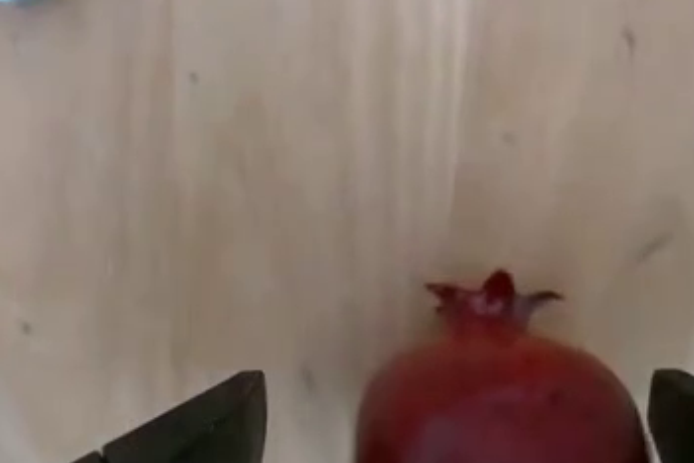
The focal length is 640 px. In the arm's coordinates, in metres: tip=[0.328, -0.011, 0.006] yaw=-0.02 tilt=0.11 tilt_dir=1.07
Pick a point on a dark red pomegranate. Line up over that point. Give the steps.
Dark red pomegranate: pixel (497, 462)
Spot straight below the gripper: (456, 394)
Error right in the image ~ 0.001 m
Error up in the image ~ 0.001 m
Image right, in the arm's axes = (cos(yaw), sin(yaw)) = (cos(-0.02), sin(-0.02)) = (1.000, -0.020)
Image up, in the arm's axes = (-sin(yaw), cos(yaw)) = (0.020, 1.000)
Move = error right * image right + error up * image up = 0.001 * (1.000, -0.020) + 0.001 * (0.020, 1.000) = (0.001, 0.001) m
Goal = tip + move = (0.328, -0.011) + (0.001, 0.001) = (0.329, -0.010) m
Length of the move = sqrt(0.001**2 + 0.001**2) = 0.001 m
Lined up to begin with (within 0.02 m)? 0.001 < 0.02, so yes
